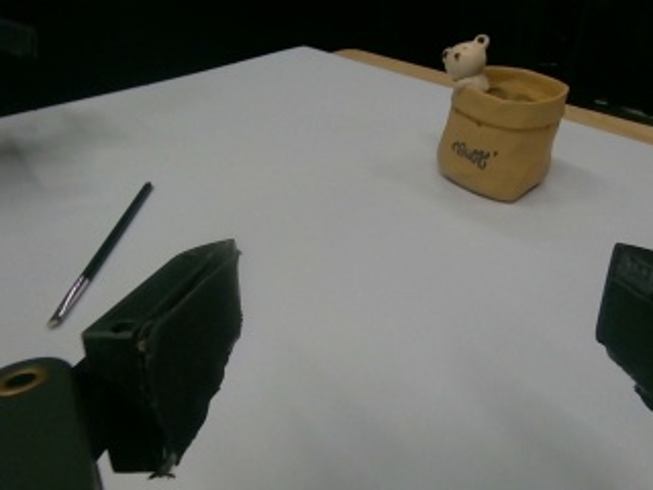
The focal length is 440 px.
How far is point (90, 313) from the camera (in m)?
0.248
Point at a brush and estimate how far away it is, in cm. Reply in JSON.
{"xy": [101, 252], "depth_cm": 28.3}
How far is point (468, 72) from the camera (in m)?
0.298
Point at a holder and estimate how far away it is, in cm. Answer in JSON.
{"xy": [500, 129], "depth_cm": 29.5}
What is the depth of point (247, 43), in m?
1.198
